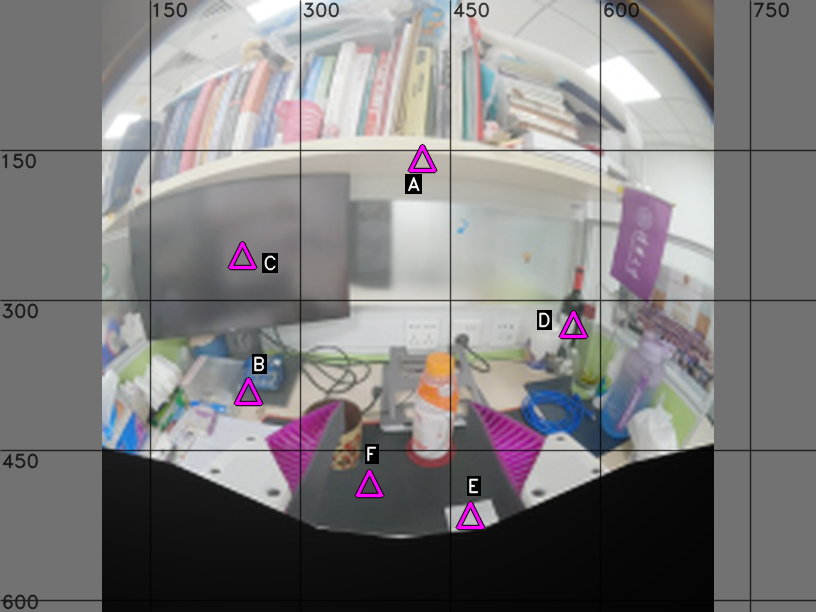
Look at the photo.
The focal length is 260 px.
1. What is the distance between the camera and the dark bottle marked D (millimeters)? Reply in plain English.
About 603 millimeters from the camera.
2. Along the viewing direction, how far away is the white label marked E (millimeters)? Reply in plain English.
The camera is 271 millimeters from the white label marked E.
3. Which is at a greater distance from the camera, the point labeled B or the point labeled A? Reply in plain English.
The point labeled B, I'd say.
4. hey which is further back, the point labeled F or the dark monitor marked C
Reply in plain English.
The dark monitor marked C is more distant.
